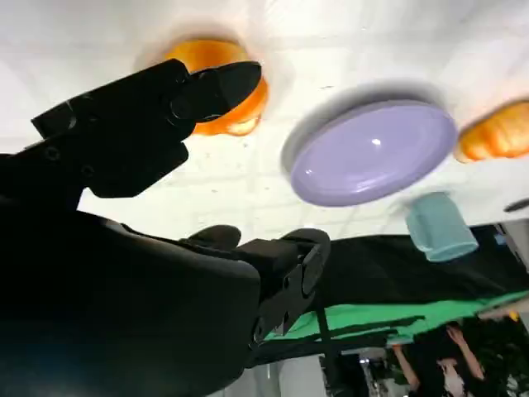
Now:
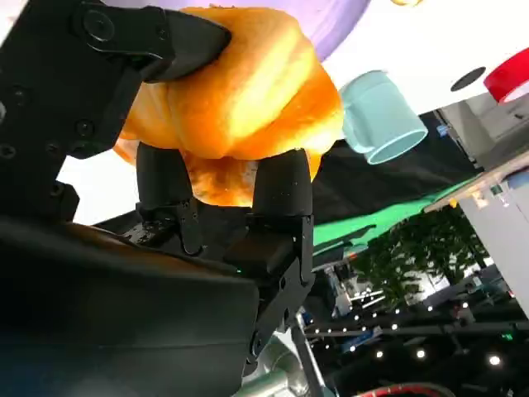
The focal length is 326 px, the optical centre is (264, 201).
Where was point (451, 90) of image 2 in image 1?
[506, 211]
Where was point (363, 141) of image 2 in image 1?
[424, 242]
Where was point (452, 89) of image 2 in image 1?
[506, 210]
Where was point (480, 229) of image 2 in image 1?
out of view
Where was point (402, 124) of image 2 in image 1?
[459, 234]
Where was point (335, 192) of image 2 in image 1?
[390, 277]
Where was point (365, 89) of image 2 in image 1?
[431, 204]
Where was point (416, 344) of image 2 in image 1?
out of view
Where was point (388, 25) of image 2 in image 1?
[453, 167]
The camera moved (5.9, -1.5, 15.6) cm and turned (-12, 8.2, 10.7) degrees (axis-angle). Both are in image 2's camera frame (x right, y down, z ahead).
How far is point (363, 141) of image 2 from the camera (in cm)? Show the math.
Same point in image 1: (424, 242)
Lens distortion: small
Without the rotation = (424, 242) rotated by (12, -8.2, -10.7) degrees = (369, 149)
Parallax in y = 149 - 141 = 8 px, too small to triangulate
Estimated depth ≈ 38.6 cm
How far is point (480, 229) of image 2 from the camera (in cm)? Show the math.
Same point in image 1: out of view, so can't triangulate
Estimated depth ≈ 222.0 cm
